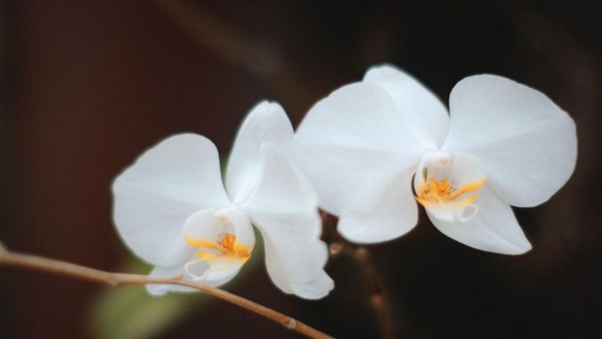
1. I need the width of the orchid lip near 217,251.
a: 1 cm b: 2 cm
b
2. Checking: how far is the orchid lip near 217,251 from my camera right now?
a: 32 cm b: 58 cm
a
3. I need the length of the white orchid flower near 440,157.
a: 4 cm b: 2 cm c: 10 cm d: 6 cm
c
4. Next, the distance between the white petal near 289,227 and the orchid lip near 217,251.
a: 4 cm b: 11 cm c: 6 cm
a
